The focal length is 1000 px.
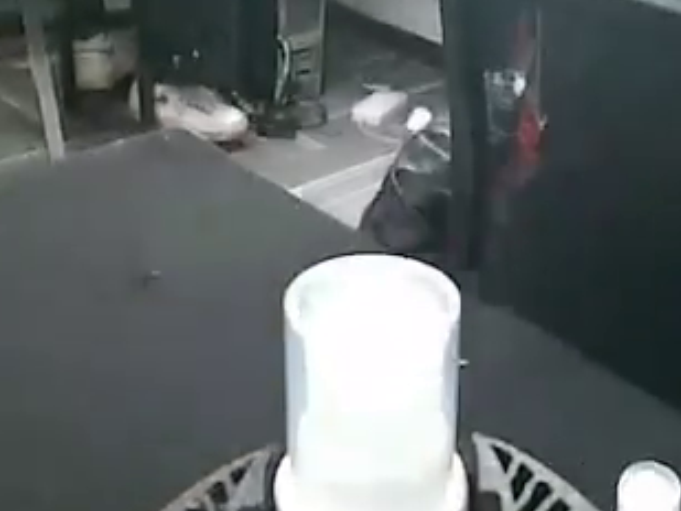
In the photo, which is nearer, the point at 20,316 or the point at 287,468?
the point at 287,468

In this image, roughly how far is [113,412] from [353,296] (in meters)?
0.395

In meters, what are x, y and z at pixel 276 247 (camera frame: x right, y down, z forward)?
(-0.038, -0.004, 0.602)

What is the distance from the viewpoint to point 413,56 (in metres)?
2.546

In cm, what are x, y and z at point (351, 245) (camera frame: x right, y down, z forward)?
(0.7, -0.6, 60.6)

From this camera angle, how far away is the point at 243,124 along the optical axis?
2.147 meters

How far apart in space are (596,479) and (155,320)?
0.244 m

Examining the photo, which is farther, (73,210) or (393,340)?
(73,210)

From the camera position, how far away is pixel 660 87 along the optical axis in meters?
0.599

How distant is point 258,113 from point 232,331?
1.750 meters

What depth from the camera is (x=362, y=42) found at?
2.597 m

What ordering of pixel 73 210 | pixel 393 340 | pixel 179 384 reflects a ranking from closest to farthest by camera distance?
pixel 393 340
pixel 179 384
pixel 73 210

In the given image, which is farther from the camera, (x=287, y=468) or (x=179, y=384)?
(x=179, y=384)

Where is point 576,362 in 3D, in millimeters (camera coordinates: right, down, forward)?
(125, 57, 520)

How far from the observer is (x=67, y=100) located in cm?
219.0

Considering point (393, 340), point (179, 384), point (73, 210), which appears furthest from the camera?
point (73, 210)

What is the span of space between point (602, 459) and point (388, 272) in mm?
383

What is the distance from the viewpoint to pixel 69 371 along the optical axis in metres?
0.508

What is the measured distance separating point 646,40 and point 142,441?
0.366m

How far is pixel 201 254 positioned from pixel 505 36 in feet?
0.798

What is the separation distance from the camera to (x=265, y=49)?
7.331 feet

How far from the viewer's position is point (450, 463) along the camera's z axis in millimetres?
116

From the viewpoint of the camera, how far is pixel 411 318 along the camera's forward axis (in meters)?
0.109
